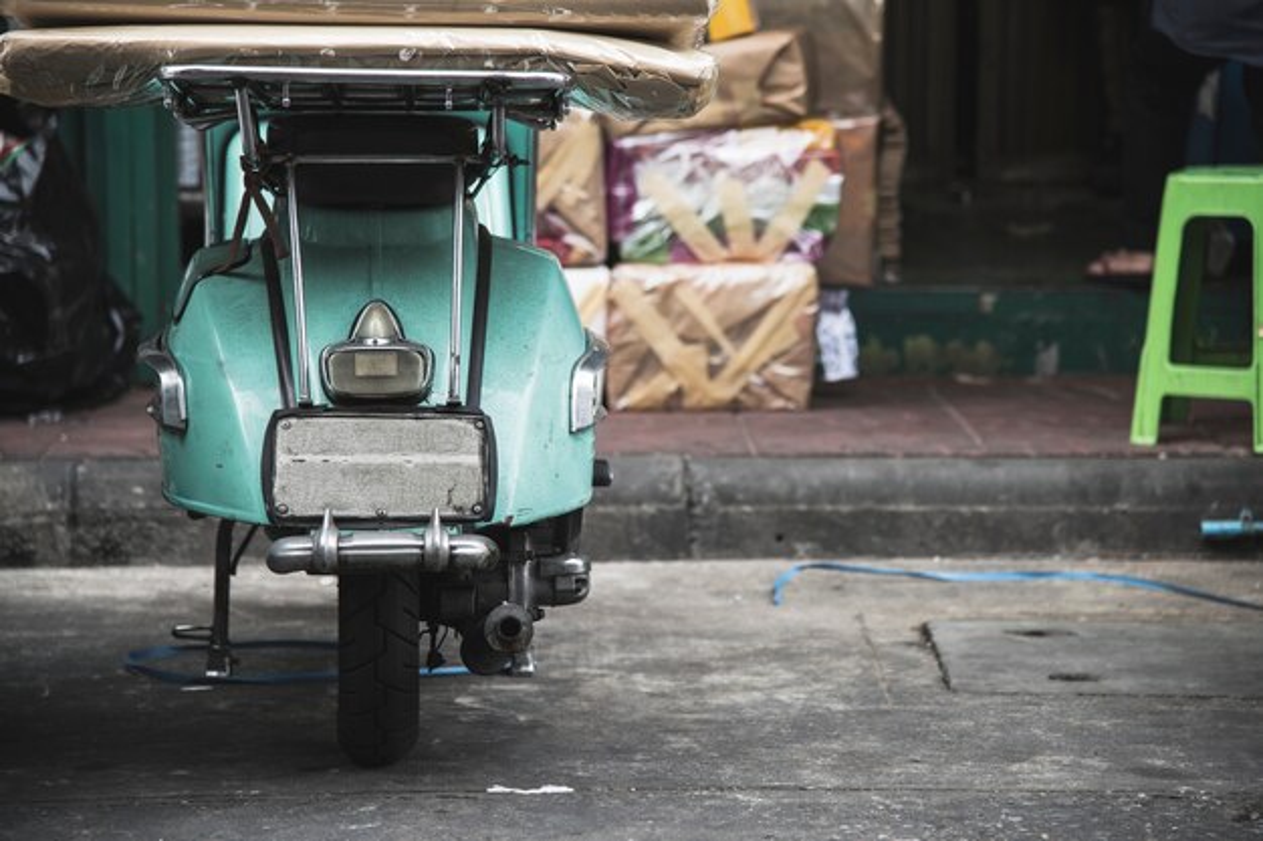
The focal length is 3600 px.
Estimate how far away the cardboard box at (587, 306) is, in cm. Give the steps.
Endpoints: (599, 266), (599, 337)
True span ~ 21.2 cm
Span in pixels = 337 - 266 = 71 px
Depth = focal length * true span / span in pixels = 3600 * 21.2 / 71 = 1074.9 cm
